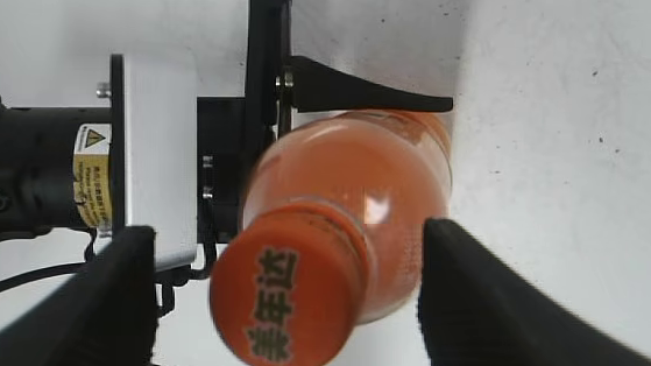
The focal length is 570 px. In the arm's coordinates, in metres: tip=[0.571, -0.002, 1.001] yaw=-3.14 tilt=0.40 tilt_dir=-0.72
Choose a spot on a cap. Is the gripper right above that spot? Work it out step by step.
Cap: at (288, 302)
Going straight down, the gripper lands at: (289, 266)
Gap right in the image ≈ 0.004 m
Gap up in the image ≈ -0.001 m
Image right, in the arm's axes = (cos(yaw), sin(yaw)) = (cos(-3.14), sin(-3.14)) = (-1.000, -0.002)
Image up, in the arm's axes = (-sin(yaw), cos(yaw)) = (0.002, -1.000)
Move = gap right * image right + gap up * image up = 0.004 * (-1.000, -0.002) + (-0.001) * (0.002, -1.000) = (-0.004, 0.001) m
New position = tip + move = (0.571, -0.002) + (-0.004, 0.001) = (0.567, -0.001) m
Distance to move = sqrt((-0.004)^2 + 0.001^2) = 0.004 m
Lined up (within 0.02 m)? 0.004 < 0.02, so yes
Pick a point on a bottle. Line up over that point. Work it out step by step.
Bottle: at (374, 185)
Going straight down, the gripper lands at: (289, 266)
Gap right in the image ≈ 0.013 m
Gap up in the image ≈ 0.011 m
Image right, in the arm's axes = (cos(yaw), sin(yaw)) = (cos(-3.14), sin(-3.14)) = (-1.000, -0.002)
Image up, in the arm's axes = (-sin(yaw), cos(yaw)) = (0.002, -1.000)
Move = gap right * image right + gap up * image up = 0.013 * (-1.000, -0.002) + 0.011 * (0.002, -1.000) = (-0.013, -0.011) m
New position = tip + move = (0.571, -0.002) + (-0.013, -0.011) = (0.558, -0.013) m
Distance to move = sqrt((-0.013)^2 + (-0.011)^2) = 0.017 m
Lined up already (within 0.02 m)? 0.017 < 0.02, so yes
